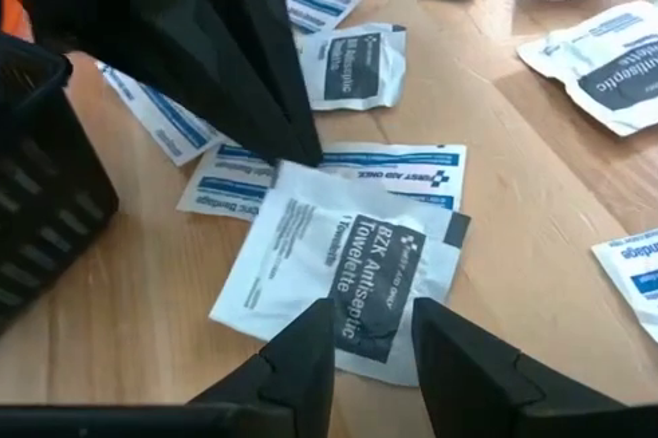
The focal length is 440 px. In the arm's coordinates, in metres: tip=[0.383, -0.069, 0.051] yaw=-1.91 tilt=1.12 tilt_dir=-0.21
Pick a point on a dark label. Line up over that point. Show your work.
Dark label: pixel (347, 268)
Spot straight below the gripper: (381, 333)
Offset right in the image ≈ -0.008 m
Offset up in the image ≈ 0.020 m
Image right, in the arm's axes = (cos(yaw), sin(yaw)) = (cos(-1.91), sin(-1.91)) = (-0.333, -0.943)
Image up, in the arm's axes = (-sin(yaw), cos(yaw)) = (0.943, -0.333)
Move = offset right * image right + offset up * image up = -0.008 * (-0.333, -0.943) + 0.020 * (0.943, -0.333) = (0.022, 0.001) m
Goal = tip + move = (0.383, -0.069) + (0.022, 0.001) = (0.405, -0.068) m
Length of the move = sqrt(0.022^2 + 0.001^2) = 0.022 m
Lined up already (within 0.02 m)? 0.022 >= 0.02, so no
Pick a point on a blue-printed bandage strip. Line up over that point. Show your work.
Blue-printed bandage strip: pixel (389, 164)
Spot straight below the gripper: (381, 333)
Offset right in the image ≈ 0.009 m
Offset up in the image ≈ 0.056 m
Image right, in the arm's axes = (cos(yaw), sin(yaw)) = (cos(-1.91), sin(-1.91)) = (-0.333, -0.943)
Image up, in the arm's axes = (-sin(yaw), cos(yaw)) = (0.943, -0.333)
Move = offset right * image right + offset up * image up = 0.009 * (-0.333, -0.943) + 0.056 * (0.943, -0.333) = (0.050, -0.027) m
Goal = tip + move = (0.383, -0.069) + (0.050, -0.027) = (0.433, -0.096) m
Length of the move = sqrt(0.050^2 + (-0.027)^2) = 0.057 m
Lined up already (within 0.02 m)? 0.057 >= 0.02, so no
